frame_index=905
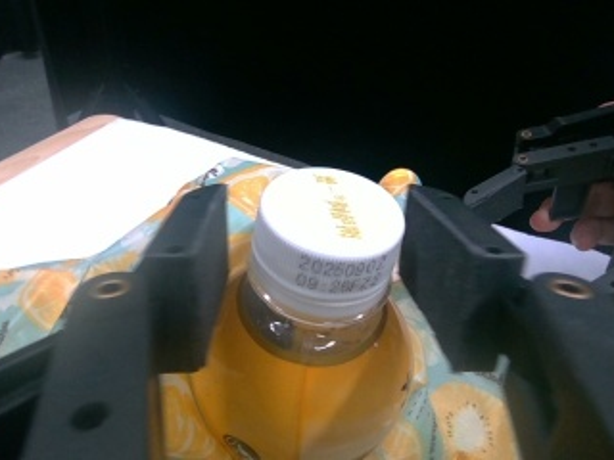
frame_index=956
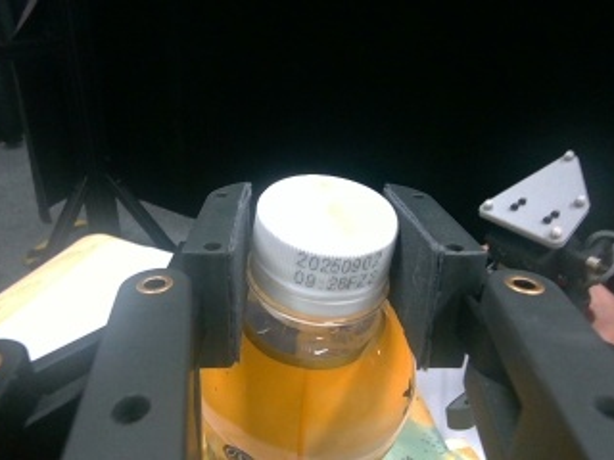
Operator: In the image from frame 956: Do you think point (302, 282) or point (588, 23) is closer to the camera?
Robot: point (302, 282)
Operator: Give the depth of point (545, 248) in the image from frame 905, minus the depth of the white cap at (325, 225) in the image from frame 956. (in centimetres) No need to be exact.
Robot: 26 centimetres
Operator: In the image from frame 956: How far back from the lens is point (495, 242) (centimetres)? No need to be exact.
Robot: 30 centimetres
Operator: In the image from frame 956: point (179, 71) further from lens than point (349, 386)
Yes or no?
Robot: yes
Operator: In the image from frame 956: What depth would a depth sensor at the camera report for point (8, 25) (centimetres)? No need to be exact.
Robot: 191 centimetres
